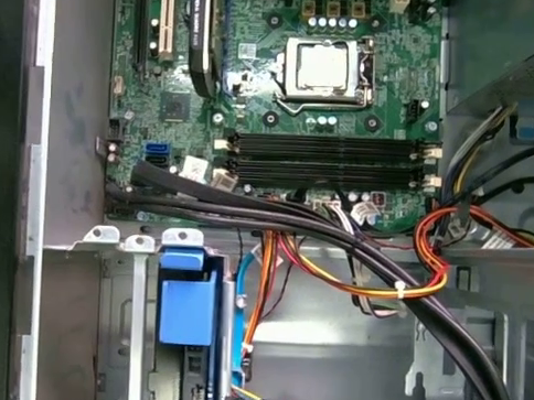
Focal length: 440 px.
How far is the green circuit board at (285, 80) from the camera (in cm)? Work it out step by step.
Physical span ≈ 24.4 cm
Edge pixels: (111, 80), (439, 80)
Span in pixels = 439 - 111 = 328 px
Depth = focal length × physical span / span in pixels = 440 × 24.4 / 328 = 32.7 cm
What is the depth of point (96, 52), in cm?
30.0
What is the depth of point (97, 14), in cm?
30.0
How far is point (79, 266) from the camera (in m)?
0.291
